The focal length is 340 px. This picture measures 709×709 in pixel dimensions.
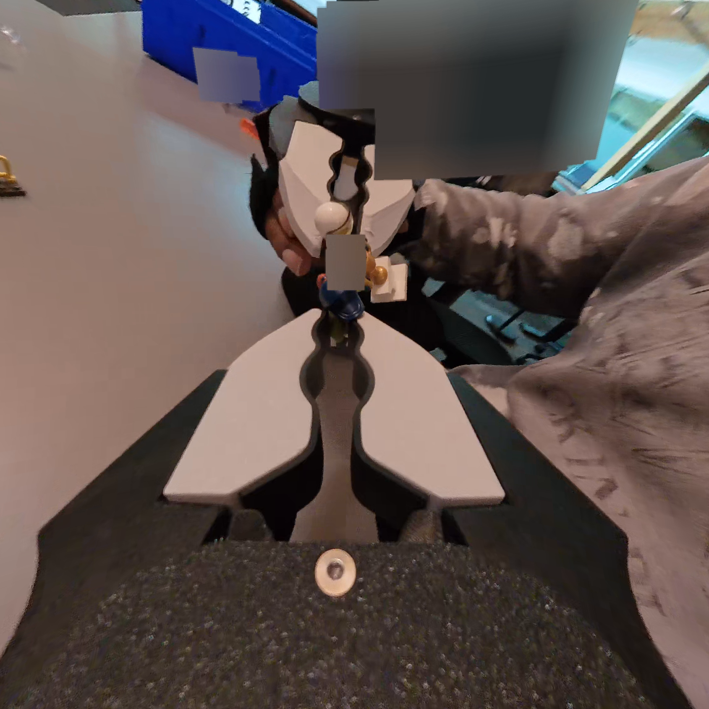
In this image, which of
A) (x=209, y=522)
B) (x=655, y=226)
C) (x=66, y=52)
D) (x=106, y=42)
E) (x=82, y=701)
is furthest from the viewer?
(x=106, y=42)

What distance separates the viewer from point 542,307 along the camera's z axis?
0.392m

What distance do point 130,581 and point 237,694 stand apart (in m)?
0.024

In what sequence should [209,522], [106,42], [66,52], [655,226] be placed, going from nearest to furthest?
[209,522], [655,226], [66,52], [106,42]

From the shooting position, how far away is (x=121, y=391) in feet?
0.616

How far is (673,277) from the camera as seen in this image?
25.2 centimetres

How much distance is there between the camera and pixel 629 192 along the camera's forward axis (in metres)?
0.313

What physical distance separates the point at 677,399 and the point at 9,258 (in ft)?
1.398

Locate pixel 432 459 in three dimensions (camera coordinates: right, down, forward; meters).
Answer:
(0.016, 0.022, 0.072)

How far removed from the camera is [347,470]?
9.12 inches

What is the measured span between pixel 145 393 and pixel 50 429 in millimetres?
44

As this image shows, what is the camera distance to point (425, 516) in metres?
0.062

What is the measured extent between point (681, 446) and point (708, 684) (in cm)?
11.1

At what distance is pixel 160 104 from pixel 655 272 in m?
0.584

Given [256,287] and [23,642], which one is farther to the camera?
[256,287]

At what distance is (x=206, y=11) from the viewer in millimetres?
480

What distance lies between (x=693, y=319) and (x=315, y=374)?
0.883 feet

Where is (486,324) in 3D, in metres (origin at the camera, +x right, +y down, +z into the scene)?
(0.877, -0.212, 2.296)

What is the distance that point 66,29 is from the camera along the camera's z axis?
0.438m

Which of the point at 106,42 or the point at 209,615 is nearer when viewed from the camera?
the point at 209,615

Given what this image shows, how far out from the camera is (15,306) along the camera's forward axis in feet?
0.607

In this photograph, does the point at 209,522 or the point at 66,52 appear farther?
the point at 66,52

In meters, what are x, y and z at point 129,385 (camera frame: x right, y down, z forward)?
(-0.131, 0.018, 0.192)
